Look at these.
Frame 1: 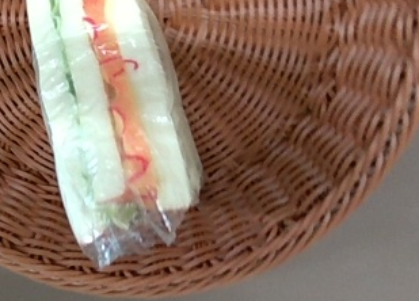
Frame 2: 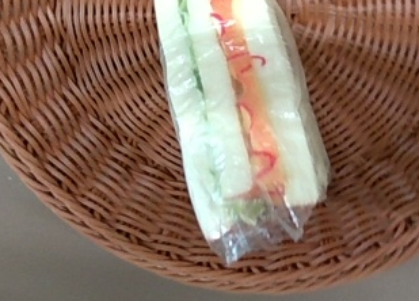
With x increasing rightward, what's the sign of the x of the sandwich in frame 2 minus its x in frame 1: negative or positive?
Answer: positive
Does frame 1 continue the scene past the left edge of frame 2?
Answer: no
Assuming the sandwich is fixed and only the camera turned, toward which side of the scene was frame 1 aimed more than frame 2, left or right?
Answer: right
